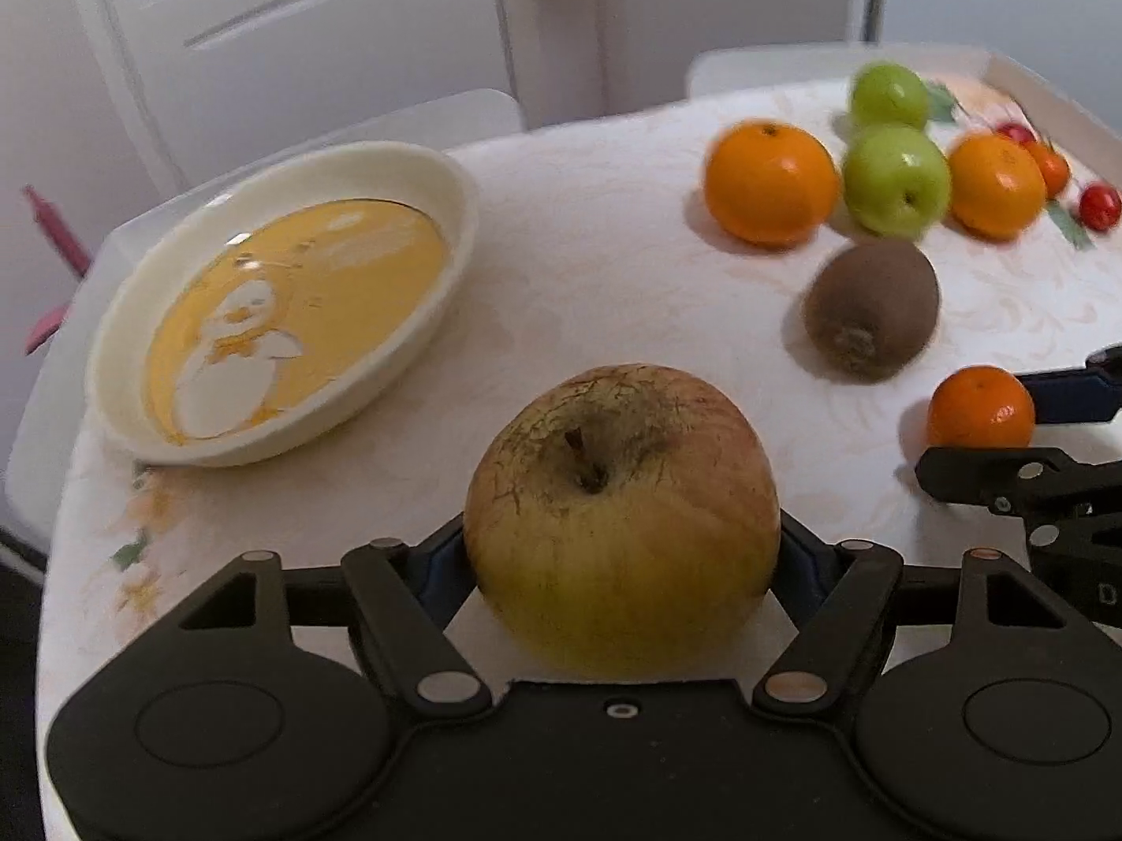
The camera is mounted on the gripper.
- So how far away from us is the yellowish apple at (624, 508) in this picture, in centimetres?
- ~10.3 cm.
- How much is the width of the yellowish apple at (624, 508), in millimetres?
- ~63 mm.
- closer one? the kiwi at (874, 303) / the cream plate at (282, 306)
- The kiwi.
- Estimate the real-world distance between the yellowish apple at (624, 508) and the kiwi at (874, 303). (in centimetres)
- ~12.6 cm.
